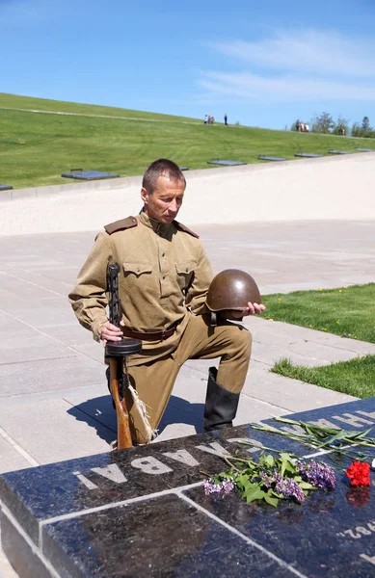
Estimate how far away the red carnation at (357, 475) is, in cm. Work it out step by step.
Edges: (357, 460), (357, 488)
Real size ~ 11.7 cm
Apparent size = 488 - 460 = 28 px
Focal length ~ 700 px
Distance from the camera = focal length * real size / apparent size = 700 * 11.7 / 28 = 292.5 cm
